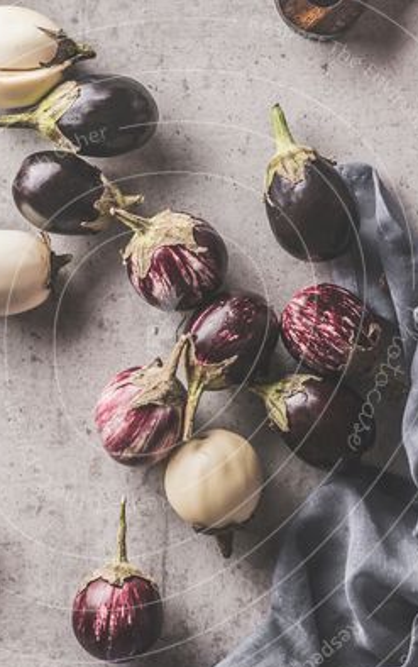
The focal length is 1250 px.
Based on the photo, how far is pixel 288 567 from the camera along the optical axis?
924 millimetres

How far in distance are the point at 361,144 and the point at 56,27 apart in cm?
25

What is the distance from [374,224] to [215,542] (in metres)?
0.27

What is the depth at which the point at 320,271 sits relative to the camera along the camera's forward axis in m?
0.95

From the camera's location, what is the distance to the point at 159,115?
97 cm

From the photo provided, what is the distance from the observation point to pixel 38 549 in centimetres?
96

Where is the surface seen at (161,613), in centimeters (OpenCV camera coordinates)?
(-4, 21, 94)

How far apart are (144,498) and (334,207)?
26 cm

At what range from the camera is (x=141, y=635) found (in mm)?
911

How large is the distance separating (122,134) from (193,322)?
0.15 metres

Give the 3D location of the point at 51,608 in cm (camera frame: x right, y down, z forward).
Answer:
(-12, 21, 95)

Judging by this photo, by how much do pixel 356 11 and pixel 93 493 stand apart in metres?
0.42

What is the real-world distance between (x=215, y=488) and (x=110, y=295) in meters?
0.18

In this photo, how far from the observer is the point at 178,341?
36.7 inches

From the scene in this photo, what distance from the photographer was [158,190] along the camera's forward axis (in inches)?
38.0

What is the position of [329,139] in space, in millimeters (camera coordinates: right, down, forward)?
(92, -149, 968)

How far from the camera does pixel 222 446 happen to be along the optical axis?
0.90m

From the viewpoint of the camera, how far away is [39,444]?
96 cm
